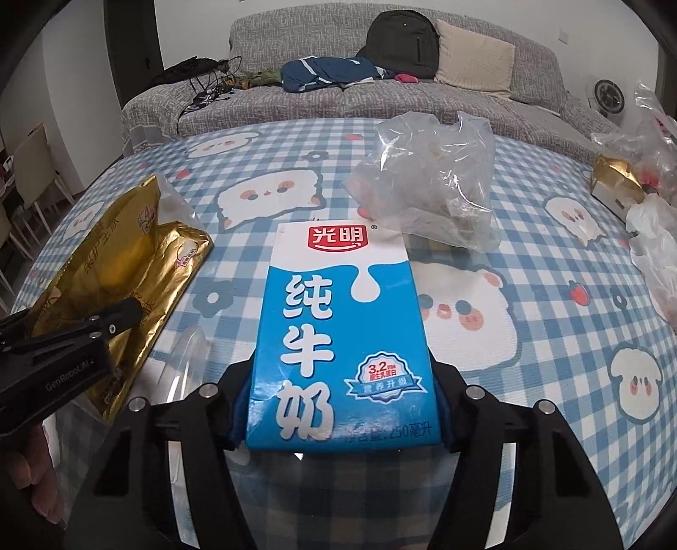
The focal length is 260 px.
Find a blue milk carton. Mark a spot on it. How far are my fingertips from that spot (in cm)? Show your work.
Where the fingertips would meet: pixel (347, 347), depth ≈ 12.9 cm
Blue milk carton: pixel (342, 379), depth ≈ 8.3 cm
Ahead = object depth - fingertip depth = 8.3 - 12.9 = -4.6 cm
Right of the fingertips ≈ -0.2 cm
Down from the fingertips ≈ -0.2 cm
Distance = √(ahead² + right² + down²) = √((-4.6)² + (-0.2)² + (-0.2)²) = 4.6 cm
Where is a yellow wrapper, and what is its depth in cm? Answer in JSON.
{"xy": [127, 254], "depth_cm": 13.8}
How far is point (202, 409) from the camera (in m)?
0.063
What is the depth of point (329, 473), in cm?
9.4
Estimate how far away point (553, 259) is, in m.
0.172
